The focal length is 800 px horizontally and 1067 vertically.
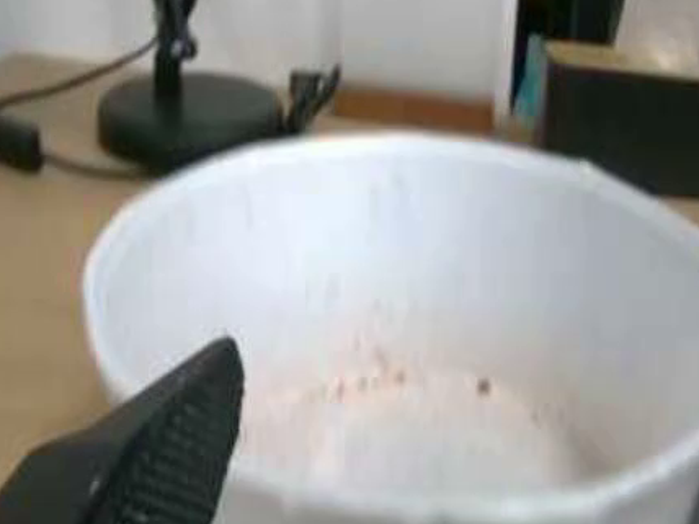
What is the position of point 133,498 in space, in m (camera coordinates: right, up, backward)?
(-0.022, -0.018, -0.088)

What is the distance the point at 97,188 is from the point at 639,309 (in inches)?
16.67

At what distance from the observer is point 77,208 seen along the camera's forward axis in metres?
0.59

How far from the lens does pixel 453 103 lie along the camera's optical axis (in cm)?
79.3

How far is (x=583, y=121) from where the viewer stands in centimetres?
63.3

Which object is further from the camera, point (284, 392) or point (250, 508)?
point (284, 392)

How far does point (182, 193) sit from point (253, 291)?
0.158ft

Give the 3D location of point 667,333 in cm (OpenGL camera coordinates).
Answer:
(13.3, -2.3, -31.5)

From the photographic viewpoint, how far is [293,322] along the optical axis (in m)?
0.37

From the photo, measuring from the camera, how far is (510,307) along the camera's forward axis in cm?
38.0

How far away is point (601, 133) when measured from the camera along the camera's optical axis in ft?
2.08

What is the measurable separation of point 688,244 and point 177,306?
20.5cm

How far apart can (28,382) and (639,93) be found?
46.3cm

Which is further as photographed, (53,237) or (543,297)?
(53,237)

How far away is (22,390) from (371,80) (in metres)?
0.47

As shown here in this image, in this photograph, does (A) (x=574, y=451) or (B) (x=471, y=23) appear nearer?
(A) (x=574, y=451)

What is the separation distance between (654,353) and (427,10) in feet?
1.65

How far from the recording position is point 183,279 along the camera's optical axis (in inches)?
12.88

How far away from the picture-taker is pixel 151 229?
0.31 meters

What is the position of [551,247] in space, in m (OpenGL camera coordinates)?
(0.096, 0.005, -0.368)

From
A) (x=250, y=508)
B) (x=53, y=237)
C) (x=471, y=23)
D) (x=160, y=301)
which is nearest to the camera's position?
(x=250, y=508)

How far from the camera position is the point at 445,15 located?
76.9 cm

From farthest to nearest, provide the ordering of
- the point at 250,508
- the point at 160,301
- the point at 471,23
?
the point at 471,23 → the point at 160,301 → the point at 250,508
